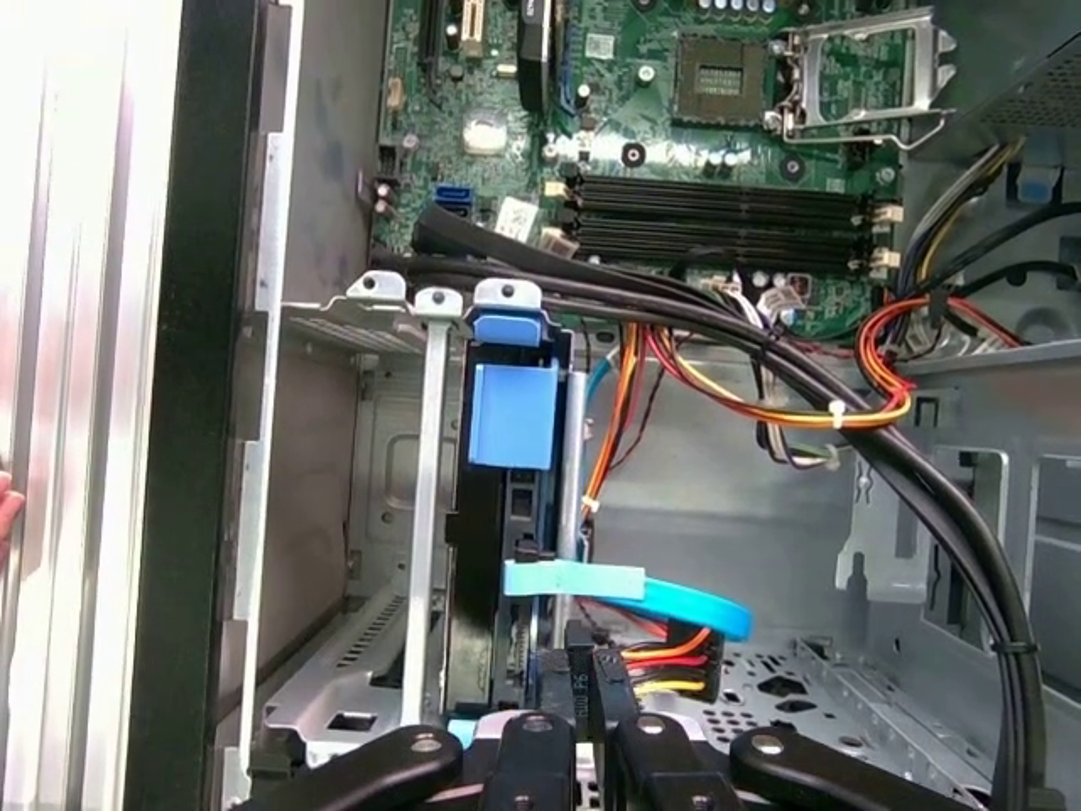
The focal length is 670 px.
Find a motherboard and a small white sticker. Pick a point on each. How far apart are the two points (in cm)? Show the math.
Motherboard: pixel (602, 130), depth ~ 31.5 cm
Small white sticker: pixel (516, 218), depth ~ 24.6 cm
Difference across the image ~ 7.3 cm
Depth difference = 31.5 - 24.6 = 6.9 cm
Total distance = sqrt(difference across the image**2 + depth difference**2) = sqrt(7.3**2 + 6.9**2) = 10.0 cm
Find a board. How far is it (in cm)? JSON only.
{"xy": [610, 38], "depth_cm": 31.6}
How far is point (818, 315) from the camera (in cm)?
31.4
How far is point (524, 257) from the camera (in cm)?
24.5
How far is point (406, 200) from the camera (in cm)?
31.5
